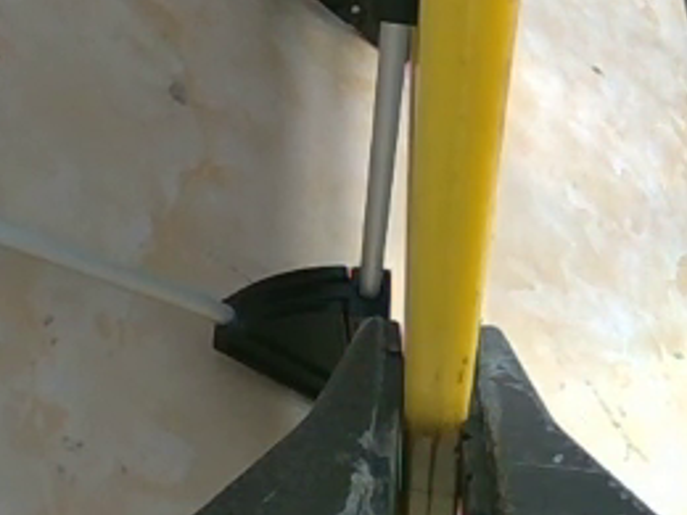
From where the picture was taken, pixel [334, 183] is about 33.7 centimetres away.
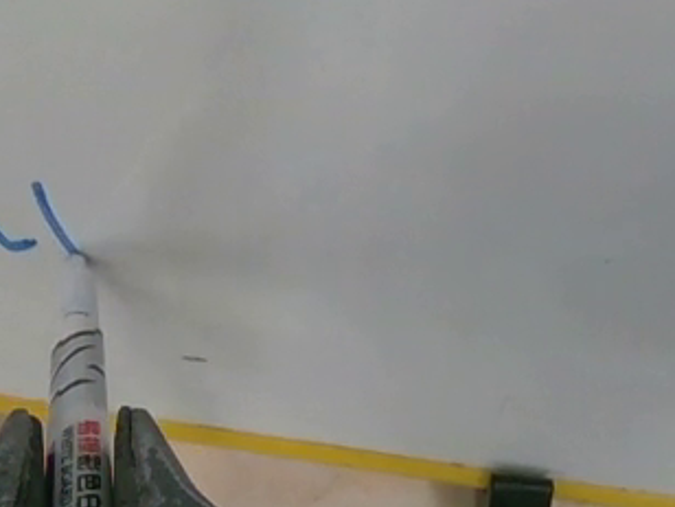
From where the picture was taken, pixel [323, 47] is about 17.1 centimetres away.
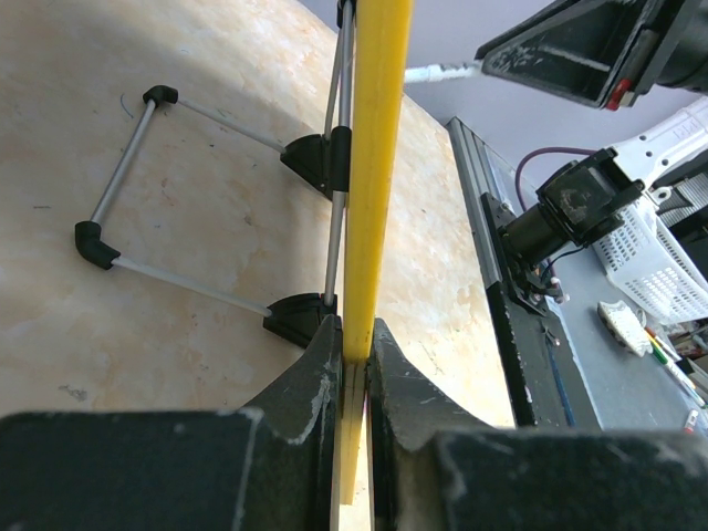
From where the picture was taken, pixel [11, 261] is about 19.7 centimetres away.
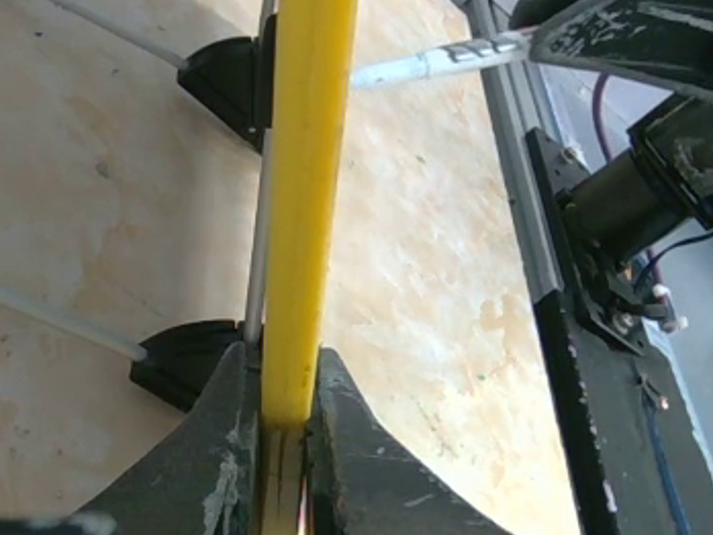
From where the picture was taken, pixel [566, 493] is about 41.8 centimetres away.
